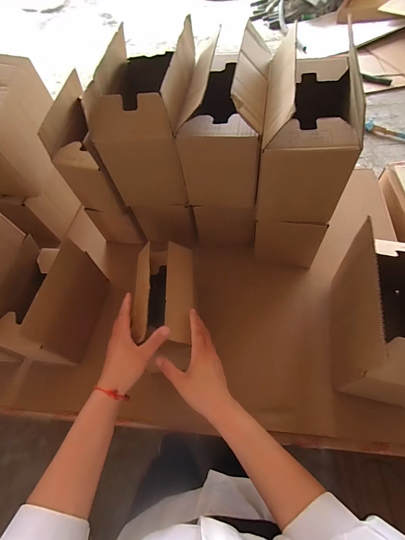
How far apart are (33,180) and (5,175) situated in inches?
1.93

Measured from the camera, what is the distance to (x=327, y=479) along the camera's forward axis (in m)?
1.138

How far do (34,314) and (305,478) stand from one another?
45.3cm

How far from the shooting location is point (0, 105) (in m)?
0.492

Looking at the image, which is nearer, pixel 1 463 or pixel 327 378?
pixel 327 378

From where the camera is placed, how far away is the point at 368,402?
0.498 metres

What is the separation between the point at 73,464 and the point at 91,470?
0.075 feet

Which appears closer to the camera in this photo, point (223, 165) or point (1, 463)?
point (223, 165)

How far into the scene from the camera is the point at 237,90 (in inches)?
15.19

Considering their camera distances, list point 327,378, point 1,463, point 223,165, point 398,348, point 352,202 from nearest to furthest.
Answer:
point 398,348 → point 223,165 → point 327,378 → point 352,202 → point 1,463

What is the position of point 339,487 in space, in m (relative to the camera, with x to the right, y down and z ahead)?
(0.532, 0.847, 1.077)

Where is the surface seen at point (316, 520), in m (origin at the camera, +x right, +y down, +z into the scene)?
(0.119, 0.262, 0.290)

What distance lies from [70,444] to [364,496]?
1.058 meters

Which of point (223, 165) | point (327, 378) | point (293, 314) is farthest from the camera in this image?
point (293, 314)

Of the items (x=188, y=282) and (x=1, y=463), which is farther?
(x=1, y=463)

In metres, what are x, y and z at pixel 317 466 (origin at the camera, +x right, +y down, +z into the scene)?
(0.488, 0.839, 1.179)

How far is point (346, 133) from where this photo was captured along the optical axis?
1.248ft

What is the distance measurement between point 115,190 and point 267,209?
0.965ft

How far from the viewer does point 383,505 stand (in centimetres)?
82.5

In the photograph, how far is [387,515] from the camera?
806 mm

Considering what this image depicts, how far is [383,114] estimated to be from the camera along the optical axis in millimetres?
2193

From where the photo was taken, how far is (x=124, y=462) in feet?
3.881

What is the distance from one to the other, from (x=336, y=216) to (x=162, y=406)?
2.173 feet
